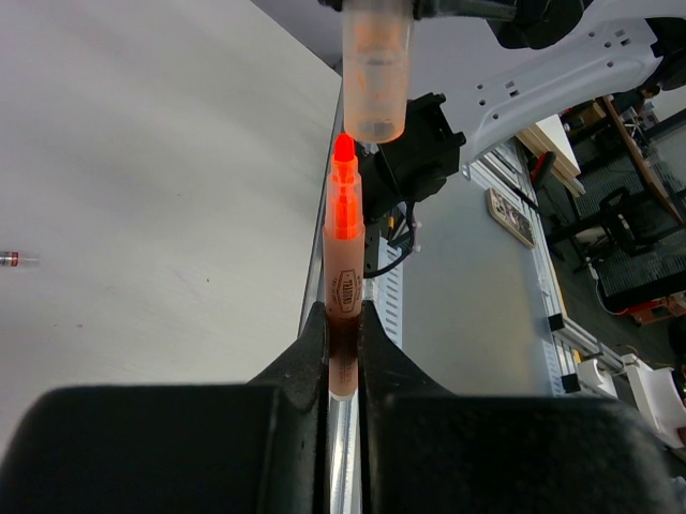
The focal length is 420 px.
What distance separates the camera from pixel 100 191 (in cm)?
31.1

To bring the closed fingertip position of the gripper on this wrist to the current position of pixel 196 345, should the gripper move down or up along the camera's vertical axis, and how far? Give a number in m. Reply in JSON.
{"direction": "down", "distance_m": 0.046}

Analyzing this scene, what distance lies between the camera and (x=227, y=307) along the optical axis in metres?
0.342

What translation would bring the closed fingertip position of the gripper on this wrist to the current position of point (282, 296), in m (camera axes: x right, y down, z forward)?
(-0.059, 0.016, 0.236)

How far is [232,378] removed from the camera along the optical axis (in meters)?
0.319

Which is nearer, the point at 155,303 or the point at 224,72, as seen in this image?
the point at 155,303

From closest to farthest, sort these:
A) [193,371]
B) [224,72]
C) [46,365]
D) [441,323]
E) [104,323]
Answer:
[46,365]
[104,323]
[193,371]
[224,72]
[441,323]

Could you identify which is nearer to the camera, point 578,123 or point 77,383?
point 77,383

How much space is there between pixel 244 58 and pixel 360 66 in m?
0.492

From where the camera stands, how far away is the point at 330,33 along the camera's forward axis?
2.133 feet

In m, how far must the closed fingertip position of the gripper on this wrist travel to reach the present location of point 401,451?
0.102

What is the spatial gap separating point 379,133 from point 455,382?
1.547 feet

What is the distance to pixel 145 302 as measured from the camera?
299mm

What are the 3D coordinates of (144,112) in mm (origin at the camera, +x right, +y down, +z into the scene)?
(-180, -129, 367)

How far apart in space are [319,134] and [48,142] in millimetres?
304

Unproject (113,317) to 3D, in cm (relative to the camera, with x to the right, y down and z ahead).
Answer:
(-15.9, 4.0, 28.1)

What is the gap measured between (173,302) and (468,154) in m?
0.296

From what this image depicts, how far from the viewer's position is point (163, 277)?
316mm

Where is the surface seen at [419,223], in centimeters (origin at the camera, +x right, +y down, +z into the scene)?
(9.8, -5.0, 58.7)

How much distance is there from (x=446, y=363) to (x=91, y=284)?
38.3 cm

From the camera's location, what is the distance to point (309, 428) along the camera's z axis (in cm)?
6.9

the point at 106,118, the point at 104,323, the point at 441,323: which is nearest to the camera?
the point at 104,323

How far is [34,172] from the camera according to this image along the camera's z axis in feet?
0.938

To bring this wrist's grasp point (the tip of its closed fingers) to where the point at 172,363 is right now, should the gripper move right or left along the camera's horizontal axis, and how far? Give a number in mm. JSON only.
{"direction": "left", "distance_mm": 123}

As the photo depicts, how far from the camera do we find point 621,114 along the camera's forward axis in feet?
11.254

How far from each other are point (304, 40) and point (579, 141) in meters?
4.118

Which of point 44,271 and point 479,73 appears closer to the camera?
point 44,271
